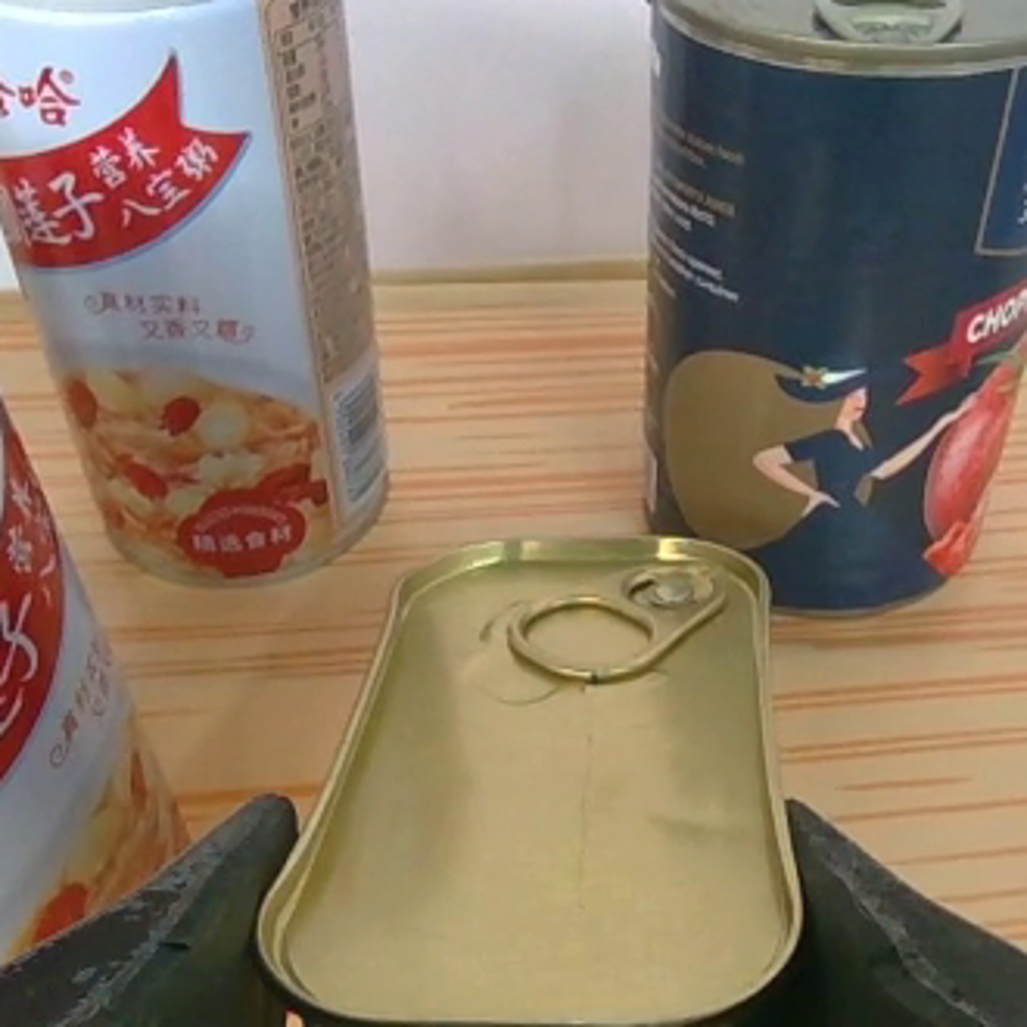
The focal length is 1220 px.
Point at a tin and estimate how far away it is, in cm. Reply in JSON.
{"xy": [157, 113], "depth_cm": 18.3}
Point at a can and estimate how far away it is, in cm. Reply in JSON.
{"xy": [869, 107], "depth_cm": 17.5}
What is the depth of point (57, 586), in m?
0.141
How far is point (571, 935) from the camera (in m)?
0.117
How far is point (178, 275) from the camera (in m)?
0.203
